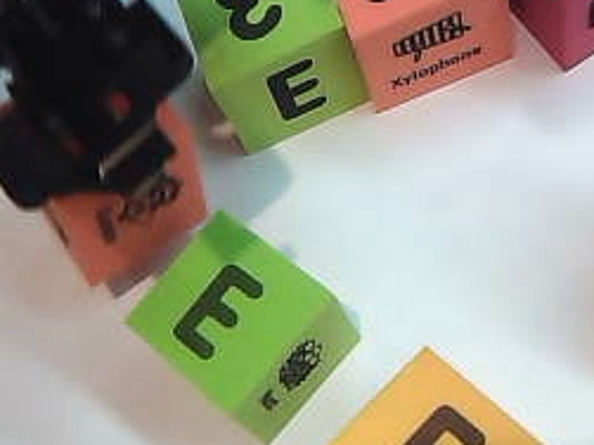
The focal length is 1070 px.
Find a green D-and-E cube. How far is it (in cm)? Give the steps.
Location: (235, 315)
Edge pixels: (176, 263), (317, 386)
Span in the image = √((317 - 176)² + (386 - 263)²) = 187 px
Physical span ≈ 6.5 cm
Depth = focal length × physical span / span in the image = 1070 × 6.5 / 187 = 37.2 cm
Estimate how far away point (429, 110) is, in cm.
39.0
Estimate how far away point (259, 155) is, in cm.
41.0
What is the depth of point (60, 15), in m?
0.26
